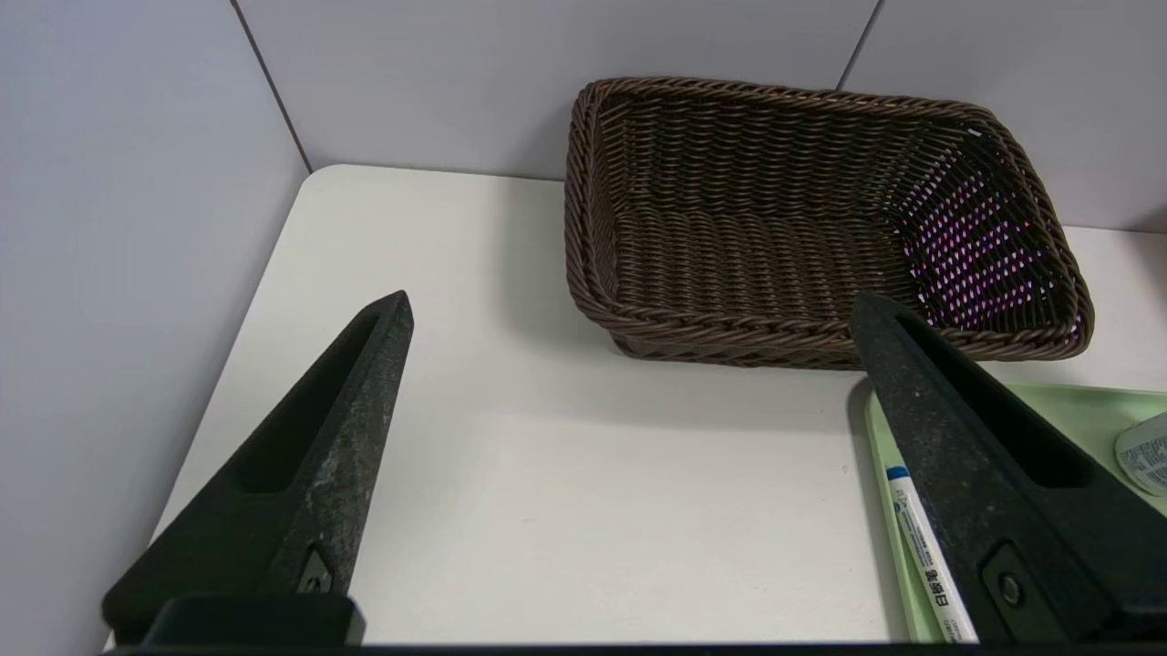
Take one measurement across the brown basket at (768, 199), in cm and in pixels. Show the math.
Physical size ~ 29.9 cm
Edges: (567, 211), (1068, 247)
Size in the image = sqrt((1068 - 567)**2 + (247 - 211)**2) = 502 px
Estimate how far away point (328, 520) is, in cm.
7.7
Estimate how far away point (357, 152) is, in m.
0.482
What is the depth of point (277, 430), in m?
0.081
